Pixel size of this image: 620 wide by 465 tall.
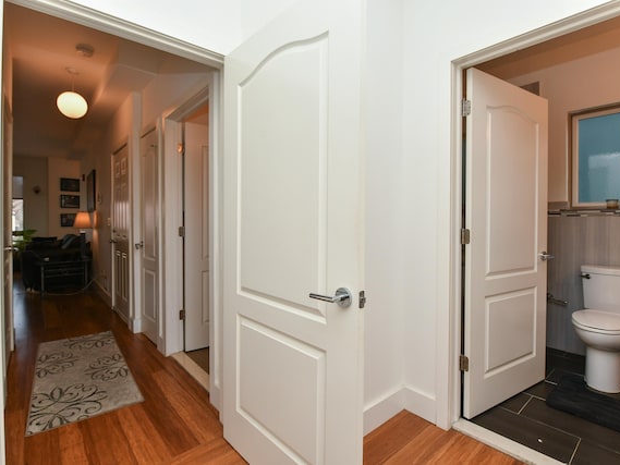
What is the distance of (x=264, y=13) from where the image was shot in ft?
5.62

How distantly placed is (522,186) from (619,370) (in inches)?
53.5

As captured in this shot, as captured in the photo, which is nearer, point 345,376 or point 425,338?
point 345,376

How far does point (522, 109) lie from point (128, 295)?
12.9 ft

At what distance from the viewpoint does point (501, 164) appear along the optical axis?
1.97 meters

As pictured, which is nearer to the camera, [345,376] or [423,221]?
[345,376]

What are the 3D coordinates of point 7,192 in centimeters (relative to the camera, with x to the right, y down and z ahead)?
(-228, -30, 262)

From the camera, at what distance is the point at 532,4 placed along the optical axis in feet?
4.69

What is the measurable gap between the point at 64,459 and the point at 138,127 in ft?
9.75

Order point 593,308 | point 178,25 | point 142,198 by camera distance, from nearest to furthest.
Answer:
point 178,25 < point 593,308 < point 142,198

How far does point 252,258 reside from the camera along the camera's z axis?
152 cm

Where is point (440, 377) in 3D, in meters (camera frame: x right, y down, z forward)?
(0.72, 0.79, 1.84)

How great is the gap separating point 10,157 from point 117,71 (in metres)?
1.13

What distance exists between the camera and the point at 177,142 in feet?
9.54

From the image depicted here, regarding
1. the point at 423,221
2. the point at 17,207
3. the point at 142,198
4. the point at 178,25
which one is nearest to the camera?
the point at 178,25

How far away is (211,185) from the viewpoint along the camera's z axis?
6.69 feet

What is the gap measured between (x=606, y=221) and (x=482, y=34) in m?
1.95

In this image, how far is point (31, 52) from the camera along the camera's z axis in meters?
3.11

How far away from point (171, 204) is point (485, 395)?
266cm

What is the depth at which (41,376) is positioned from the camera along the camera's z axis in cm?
257

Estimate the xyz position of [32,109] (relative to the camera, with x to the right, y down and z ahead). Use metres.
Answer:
(-3.88, -1.72, 4.86)

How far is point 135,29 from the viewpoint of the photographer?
149cm

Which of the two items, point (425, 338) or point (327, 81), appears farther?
point (425, 338)
